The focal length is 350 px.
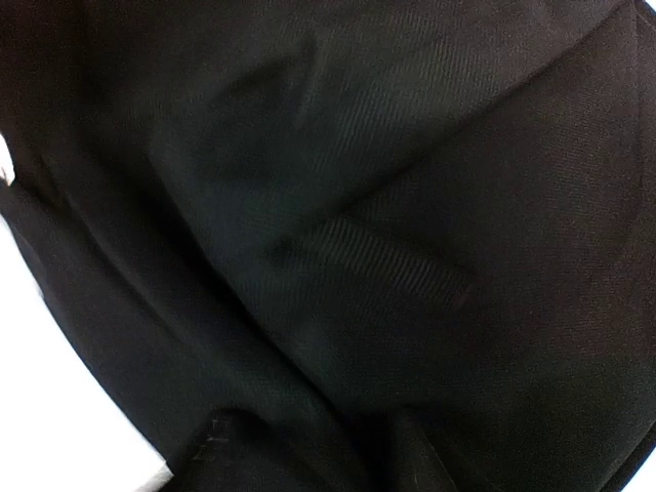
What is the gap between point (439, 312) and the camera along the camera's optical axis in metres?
0.09

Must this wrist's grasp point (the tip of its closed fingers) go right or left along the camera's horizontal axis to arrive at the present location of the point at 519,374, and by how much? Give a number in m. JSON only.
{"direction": "right", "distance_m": 0.052}

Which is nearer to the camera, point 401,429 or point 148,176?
point 401,429

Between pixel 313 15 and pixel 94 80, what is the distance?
8.6cm

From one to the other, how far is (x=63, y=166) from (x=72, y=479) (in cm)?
13.6

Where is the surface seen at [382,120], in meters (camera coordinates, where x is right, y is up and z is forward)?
(0.015, 0.030, 0.080)

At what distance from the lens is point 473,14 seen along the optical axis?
0.244 ft

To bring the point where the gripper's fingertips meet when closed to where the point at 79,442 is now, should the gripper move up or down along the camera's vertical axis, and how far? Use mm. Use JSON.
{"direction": "down", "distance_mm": 34}

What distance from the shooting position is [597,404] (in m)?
0.07

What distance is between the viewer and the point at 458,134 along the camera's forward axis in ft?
0.27

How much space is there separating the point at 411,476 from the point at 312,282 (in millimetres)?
53

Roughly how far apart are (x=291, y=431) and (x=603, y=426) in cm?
9.5

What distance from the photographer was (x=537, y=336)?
80 mm

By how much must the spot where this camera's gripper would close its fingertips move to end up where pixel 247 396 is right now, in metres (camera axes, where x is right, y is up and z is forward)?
(-0.023, 0.008, 0.001)

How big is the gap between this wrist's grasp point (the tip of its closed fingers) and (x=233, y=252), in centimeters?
5.6

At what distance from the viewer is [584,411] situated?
75 mm

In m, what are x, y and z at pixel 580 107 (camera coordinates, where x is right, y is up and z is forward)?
(0.072, 0.039, 0.075)

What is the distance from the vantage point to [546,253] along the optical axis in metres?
0.08

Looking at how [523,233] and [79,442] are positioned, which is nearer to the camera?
[523,233]

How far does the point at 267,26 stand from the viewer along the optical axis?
3.34 inches

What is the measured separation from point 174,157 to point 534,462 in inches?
5.57

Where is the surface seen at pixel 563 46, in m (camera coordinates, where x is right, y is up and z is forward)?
(0.069, 0.057, 0.073)

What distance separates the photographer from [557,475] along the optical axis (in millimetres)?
76
